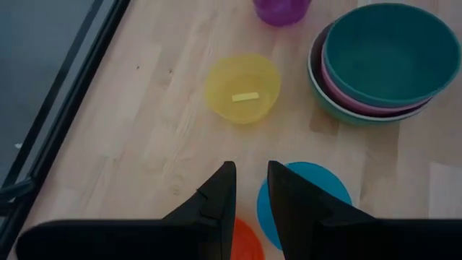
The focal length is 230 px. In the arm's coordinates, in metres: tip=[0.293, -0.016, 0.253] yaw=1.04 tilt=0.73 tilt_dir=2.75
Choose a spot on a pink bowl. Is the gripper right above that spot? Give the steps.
Pink bowl: pixel (359, 107)
Where the gripper would land: (262, 206)
Offset right in the picture: about 0.127 m
Offset up in the picture: about 0.112 m
Picture right, in the arm's axes = (cos(yaw), sin(yaw)) = (cos(1.04), sin(1.04)) = (0.506, 0.862)
Picture up, in the arm's axes = (-sin(yaw), cos(yaw)) = (-0.862, 0.506)
Move = offset right * picture right + offset up * picture up = 0.127 * (0.506, 0.862) + 0.112 * (-0.862, 0.506) = (-0.032, 0.166) m
New position = tip + move = (0.293, -0.016) + (-0.032, 0.166) = (0.261, 0.150) m
Length of the move = sqrt((-0.032)^2 + 0.166^2) = 0.169 m
Lined up (within 0.02 m)? 0.169 >= 0.02, so no
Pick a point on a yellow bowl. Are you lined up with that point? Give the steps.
Yellow bowl: pixel (242, 81)
Where the gripper would land: (262, 206)
Offset right in the picture: about -0.024 m
Offset up in the picture: about 0.211 m
Picture right, in the arm's axes = (cos(yaw), sin(yaw)) = (cos(1.04), sin(1.04)) = (0.506, 0.862)
Picture up, in the arm's axes = (-sin(yaw), cos(yaw)) = (-0.862, 0.506)
Move = offset right * picture right + offset up * picture up = -0.024 * (0.506, 0.862) + 0.211 * (-0.862, 0.506) = (-0.194, 0.086) m
New position = tip + move = (0.293, -0.016) + (-0.194, 0.086) = (0.099, 0.070) m
Length of the move = sqrt((-0.194)^2 + 0.086^2) = 0.212 m
Lined up (within 0.02 m)? 0.212 >= 0.02, so no
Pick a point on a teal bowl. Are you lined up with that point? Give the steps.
Teal bowl: pixel (392, 55)
Where the gripper would land: (262, 206)
Offset right in the picture: about 0.191 m
Offset up in the picture: about 0.194 m
Picture right, in the arm's axes = (cos(yaw), sin(yaw)) = (cos(1.04), sin(1.04)) = (0.506, 0.862)
Picture up, in the arm's axes = (-sin(yaw), cos(yaw)) = (-0.862, 0.506)
Move = offset right * picture right + offset up * picture up = 0.191 * (0.506, 0.862) + 0.194 * (-0.862, 0.506) = (-0.071, 0.263) m
New position = tip + move = (0.293, -0.016) + (-0.071, 0.263) = (0.222, 0.247) m
Length of the move = sqrt((-0.071)^2 + 0.263^2) = 0.272 m
Lined up (within 0.02 m)? 0.272 >= 0.02, so no
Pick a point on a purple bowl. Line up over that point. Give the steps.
Purple bowl: pixel (279, 13)
Where the gripper would land: (262, 206)
Offset right in the picture: about 0.048 m
Offset up in the picture: about 0.329 m
Picture right, in the arm's axes = (cos(yaw), sin(yaw)) = (cos(1.04), sin(1.04)) = (0.506, 0.862)
Picture up, in the arm's axes = (-sin(yaw), cos(yaw)) = (-0.862, 0.506)
Move = offset right * picture right + offset up * picture up = 0.048 * (0.506, 0.862) + 0.329 * (-0.862, 0.506) = (-0.259, 0.208) m
New position = tip + move = (0.293, -0.016) + (-0.259, 0.208) = (0.034, 0.192) m
Length of the move = sqrt((-0.259)^2 + 0.208^2) = 0.332 m
Already lined up (within 0.02 m)? 0.332 >= 0.02, so no
